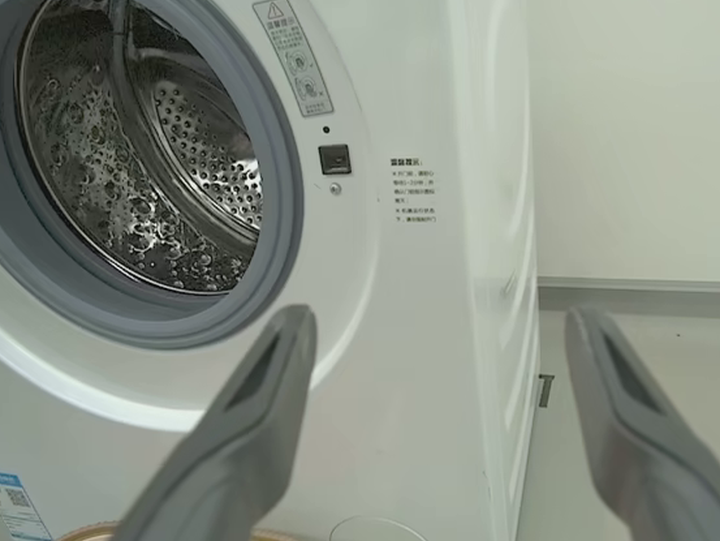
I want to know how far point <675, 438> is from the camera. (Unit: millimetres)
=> 81 millimetres.
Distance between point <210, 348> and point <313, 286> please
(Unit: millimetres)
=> 130 millimetres.
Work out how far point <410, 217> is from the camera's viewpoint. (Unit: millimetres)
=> 453 millimetres.
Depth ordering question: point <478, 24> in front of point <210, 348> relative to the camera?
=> Yep.
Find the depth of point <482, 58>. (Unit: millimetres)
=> 496 millimetres.
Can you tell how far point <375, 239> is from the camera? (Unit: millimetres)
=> 470 millimetres.
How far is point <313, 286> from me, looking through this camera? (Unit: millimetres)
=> 525 millimetres.
